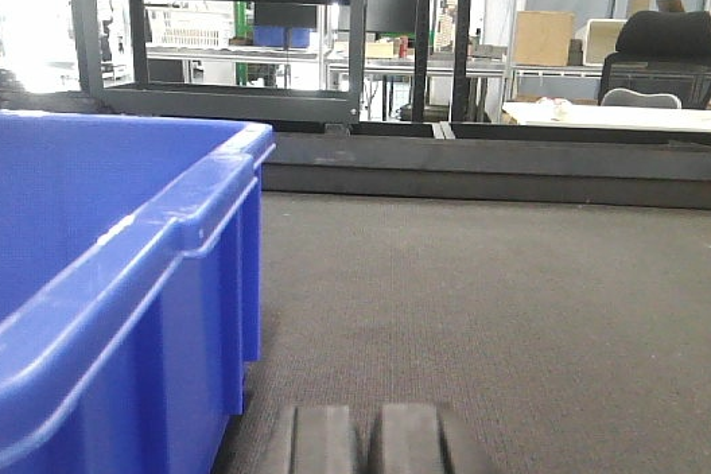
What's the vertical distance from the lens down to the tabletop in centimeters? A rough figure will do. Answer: 24 centimetres
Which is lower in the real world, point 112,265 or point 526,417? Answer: point 526,417
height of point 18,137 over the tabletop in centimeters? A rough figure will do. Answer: 16 centimetres
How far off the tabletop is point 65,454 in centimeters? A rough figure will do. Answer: 14 centimetres
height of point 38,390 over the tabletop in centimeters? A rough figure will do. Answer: 17 centimetres
